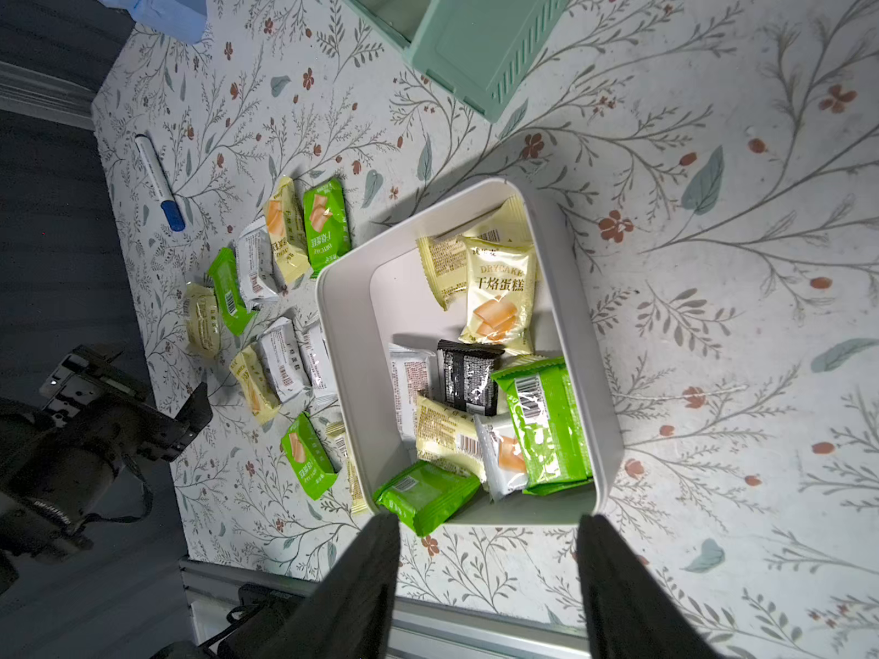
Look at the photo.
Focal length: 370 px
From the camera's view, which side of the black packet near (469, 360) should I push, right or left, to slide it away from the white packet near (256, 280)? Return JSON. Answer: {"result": "left"}
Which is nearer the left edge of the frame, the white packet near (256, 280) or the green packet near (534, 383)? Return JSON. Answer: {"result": "the white packet"}
